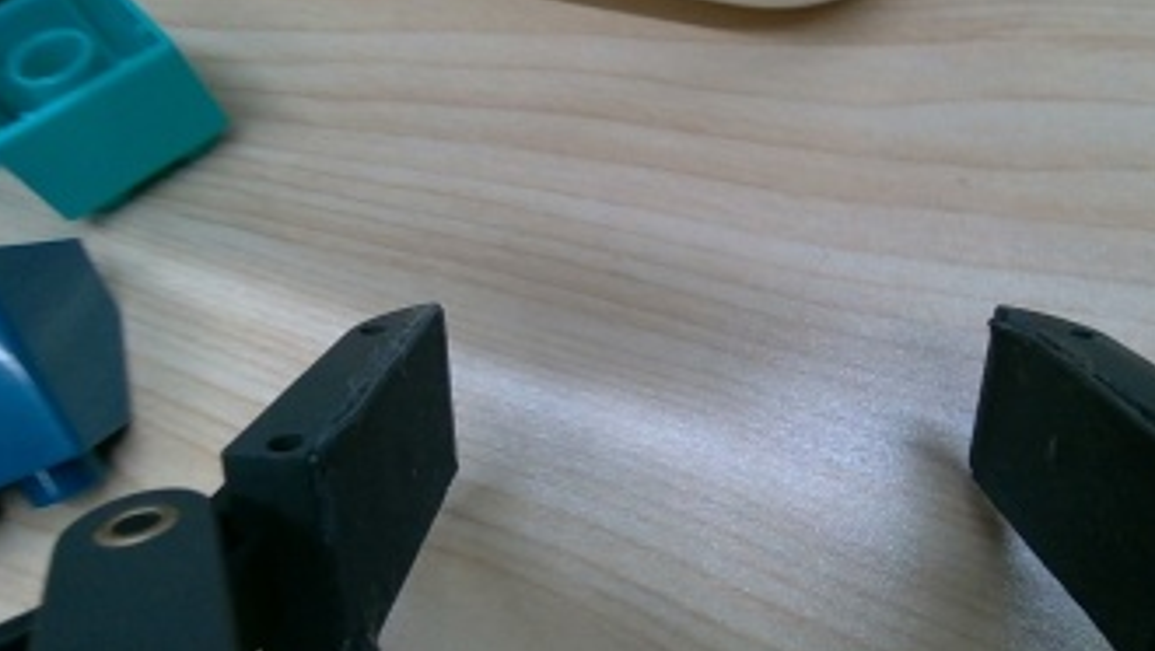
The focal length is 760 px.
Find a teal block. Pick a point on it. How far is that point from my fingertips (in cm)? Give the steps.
Where the fingertips would meet: pixel (709, 372), depth ≈ 11.2 cm
Teal block: pixel (64, 82), depth ≈ 12.2 cm
Ahead = object depth − fingertip depth = 12.2 − 11.2 = 1.0 cm
Right of the fingertips ≈ -10.3 cm
Down from the fingertips ≈ -4.6 cm
Distance = √(ahead² + right² + down²) = √(1.0² + (-10.3)² + (-4.6)²) = 11.3 cm
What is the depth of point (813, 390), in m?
0.112
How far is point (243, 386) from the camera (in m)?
0.116
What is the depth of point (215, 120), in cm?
13.5
